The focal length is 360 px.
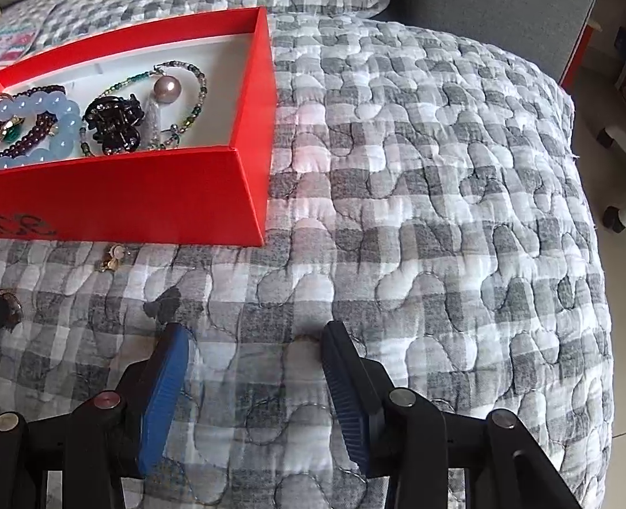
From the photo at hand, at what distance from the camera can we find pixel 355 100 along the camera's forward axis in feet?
0.596

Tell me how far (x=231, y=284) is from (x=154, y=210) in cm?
4.1

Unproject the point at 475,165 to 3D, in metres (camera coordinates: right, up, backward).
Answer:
(0.084, 0.043, -0.163)

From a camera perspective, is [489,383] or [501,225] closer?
[489,383]

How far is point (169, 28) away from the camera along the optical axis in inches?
5.27

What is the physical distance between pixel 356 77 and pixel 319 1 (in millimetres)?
158

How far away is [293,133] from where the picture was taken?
0.171m

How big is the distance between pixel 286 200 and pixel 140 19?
299 mm

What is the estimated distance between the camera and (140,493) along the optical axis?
95 millimetres

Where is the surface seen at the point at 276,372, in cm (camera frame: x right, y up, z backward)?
(-1.2, -4.2, -12.0)

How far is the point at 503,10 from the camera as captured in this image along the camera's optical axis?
0.736 ft

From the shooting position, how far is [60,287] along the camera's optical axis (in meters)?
0.132

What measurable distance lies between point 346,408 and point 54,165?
4.62 inches

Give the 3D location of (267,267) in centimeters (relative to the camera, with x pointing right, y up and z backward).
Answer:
(-1.8, -0.5, -13.8)

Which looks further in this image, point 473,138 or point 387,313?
point 473,138

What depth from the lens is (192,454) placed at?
0.342ft

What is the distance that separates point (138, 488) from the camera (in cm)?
9.6

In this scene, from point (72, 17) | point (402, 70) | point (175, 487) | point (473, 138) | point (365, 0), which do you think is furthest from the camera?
point (72, 17)

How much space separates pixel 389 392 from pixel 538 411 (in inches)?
3.35

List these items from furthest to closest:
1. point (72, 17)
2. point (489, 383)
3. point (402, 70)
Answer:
point (72, 17)
point (402, 70)
point (489, 383)

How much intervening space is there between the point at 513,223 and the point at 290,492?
0.147 meters

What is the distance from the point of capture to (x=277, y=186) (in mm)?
157

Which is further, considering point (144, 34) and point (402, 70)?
point (402, 70)
